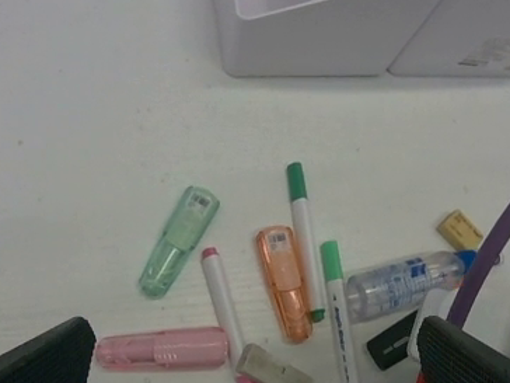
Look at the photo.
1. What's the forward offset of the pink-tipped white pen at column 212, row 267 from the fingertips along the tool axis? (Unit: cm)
17.6 centimeters
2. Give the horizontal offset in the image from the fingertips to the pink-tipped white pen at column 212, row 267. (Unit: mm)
38 millimeters left
